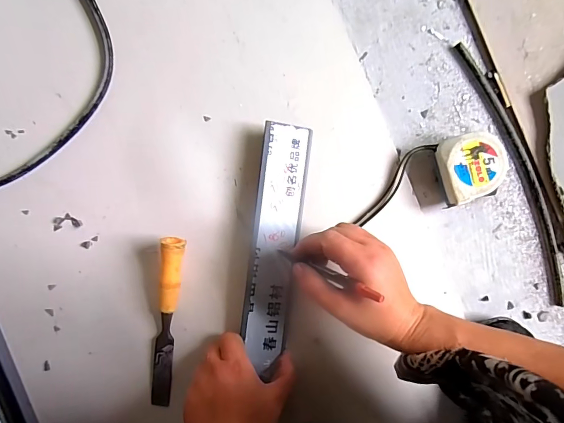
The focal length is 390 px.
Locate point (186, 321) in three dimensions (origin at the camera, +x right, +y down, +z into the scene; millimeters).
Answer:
(-106, 122, 419)

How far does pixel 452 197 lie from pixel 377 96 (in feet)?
0.445

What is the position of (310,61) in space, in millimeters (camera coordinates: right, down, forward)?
(30, -159, 435)

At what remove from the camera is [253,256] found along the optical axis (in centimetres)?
40.6

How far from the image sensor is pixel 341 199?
0.432 m

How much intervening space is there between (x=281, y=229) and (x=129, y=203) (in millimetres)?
169

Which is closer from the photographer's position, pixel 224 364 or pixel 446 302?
pixel 224 364

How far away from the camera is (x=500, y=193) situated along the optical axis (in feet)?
1.467

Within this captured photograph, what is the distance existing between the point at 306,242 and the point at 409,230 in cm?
14.7

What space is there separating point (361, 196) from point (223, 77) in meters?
0.196

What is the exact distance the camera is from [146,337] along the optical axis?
42.4 cm

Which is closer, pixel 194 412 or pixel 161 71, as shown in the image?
pixel 194 412

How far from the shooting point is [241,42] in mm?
429

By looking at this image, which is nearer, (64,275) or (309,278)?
(309,278)

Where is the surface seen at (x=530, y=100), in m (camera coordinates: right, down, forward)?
(0.267, -0.118, 0.438)

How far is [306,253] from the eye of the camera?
0.355 metres

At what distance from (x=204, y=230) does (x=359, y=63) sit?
246mm

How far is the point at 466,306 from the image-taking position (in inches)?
17.45

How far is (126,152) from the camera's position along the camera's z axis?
426mm

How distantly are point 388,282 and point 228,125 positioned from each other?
0.768ft

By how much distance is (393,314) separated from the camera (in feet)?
1.080
